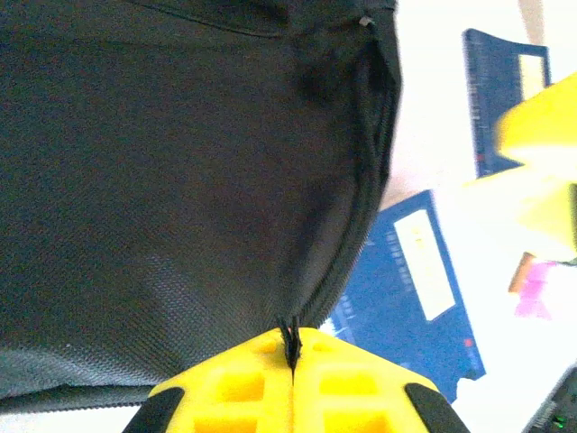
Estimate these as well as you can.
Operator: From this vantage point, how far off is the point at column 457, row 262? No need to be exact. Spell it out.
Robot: Thirty-five centimetres
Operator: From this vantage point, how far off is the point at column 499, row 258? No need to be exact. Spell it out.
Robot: Thirty-nine centimetres
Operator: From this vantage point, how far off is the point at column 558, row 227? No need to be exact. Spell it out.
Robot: Eighteen centimetres
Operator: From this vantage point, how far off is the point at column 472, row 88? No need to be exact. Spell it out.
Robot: Thirty-nine centimetres
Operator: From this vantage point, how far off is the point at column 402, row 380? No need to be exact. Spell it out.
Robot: Seven centimetres
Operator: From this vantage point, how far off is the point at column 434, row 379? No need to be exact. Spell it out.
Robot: Thirty-one centimetres
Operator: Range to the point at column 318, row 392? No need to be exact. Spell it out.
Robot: Six centimetres
